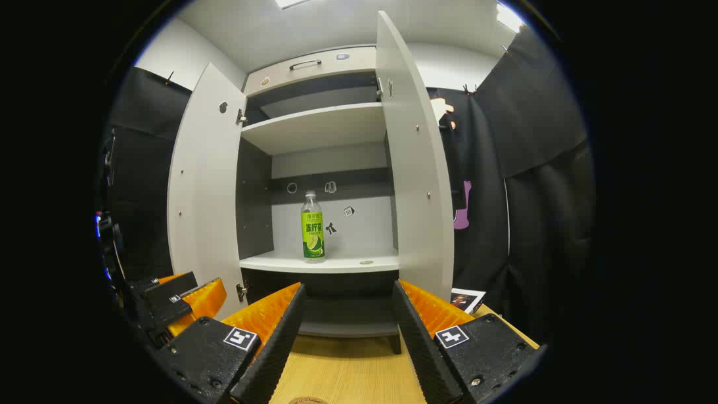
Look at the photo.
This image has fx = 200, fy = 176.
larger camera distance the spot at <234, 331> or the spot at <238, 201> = spot at <238, 201>
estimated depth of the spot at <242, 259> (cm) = 49.4
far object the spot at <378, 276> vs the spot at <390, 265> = spot at <378, 276>
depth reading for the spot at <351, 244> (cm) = 72.9
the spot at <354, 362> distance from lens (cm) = 35.8
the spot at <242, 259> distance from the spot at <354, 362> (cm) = 47.9
